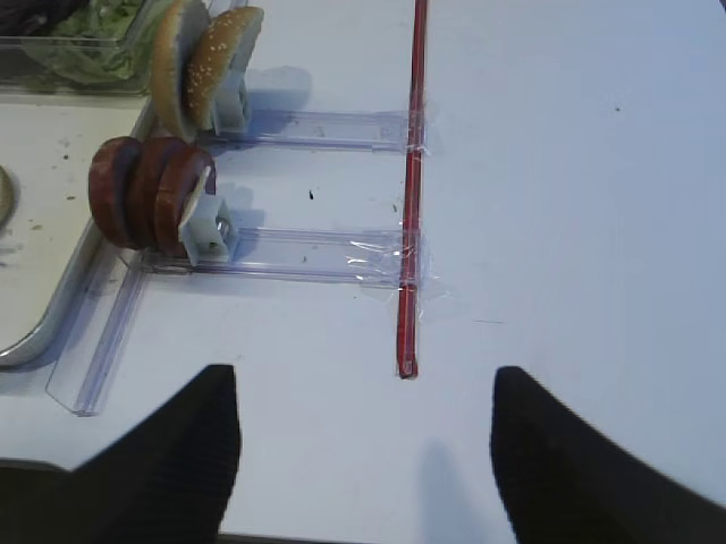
### closest to cam between the spot at pixel (320, 261) and the spot at pixel (297, 507)?
I'd say the spot at pixel (297, 507).

### closest to cam between the spot at pixel (660, 414) and the spot at pixel (577, 518)?
I'd say the spot at pixel (577, 518).

### How far from the spot at pixel (577, 518) is the spot at pixel (577, 298)?
I get 265 mm.

### Could you estimate how far the spot at pixel (556, 256) is from the camera?
About 341 mm from the camera.

### Report the point-to-point distance between the spot at pixel (660, 414) and the spot at pixel (556, 256).
Approximately 104 mm.

### What depth does the camera see the spot at pixel (461, 336) at?
Looks like 312 mm.

### How far off is the spot at pixel (577, 298) from whoever took this picture?
Maybe 324 mm.

